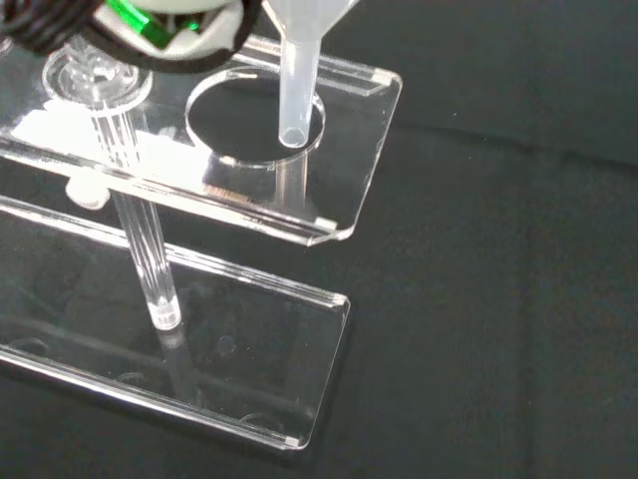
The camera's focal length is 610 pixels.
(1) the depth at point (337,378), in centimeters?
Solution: About 34.8 cm
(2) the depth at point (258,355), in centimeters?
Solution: About 35.1 cm
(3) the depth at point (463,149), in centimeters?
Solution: About 46.1 cm
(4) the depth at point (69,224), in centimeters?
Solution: About 39.1 cm
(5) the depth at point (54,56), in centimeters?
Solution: About 20.9 cm
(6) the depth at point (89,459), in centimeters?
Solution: About 31.2 cm
